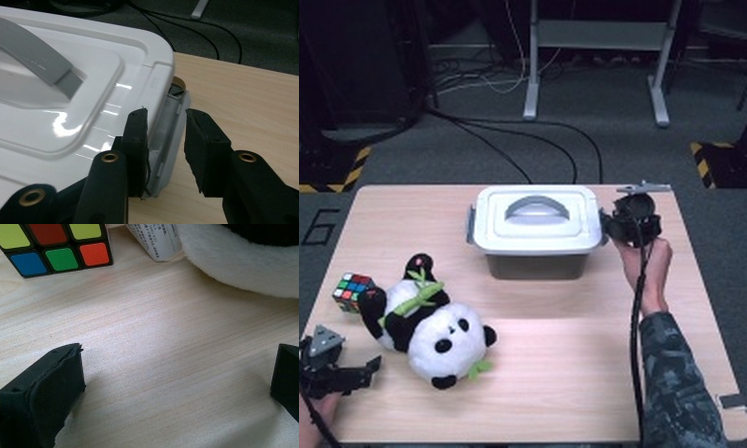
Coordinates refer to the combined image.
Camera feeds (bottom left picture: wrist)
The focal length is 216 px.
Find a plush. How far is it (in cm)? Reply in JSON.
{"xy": [285, 269], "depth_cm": 7.7}
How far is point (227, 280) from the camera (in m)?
0.100
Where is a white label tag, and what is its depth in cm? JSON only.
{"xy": [154, 241], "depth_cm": 12.3}
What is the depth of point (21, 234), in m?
0.106
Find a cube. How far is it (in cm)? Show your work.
Position in the image: (54, 247)
Edges: (2, 251), (110, 251)
Size in the image = 110 − 2 = 108 px
Physical size ≈ 5.6 cm
Depth = focal length × physical size / size in the image = 216 × 5.6 / 108 = 11.2 cm
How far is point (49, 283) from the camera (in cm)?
13.0
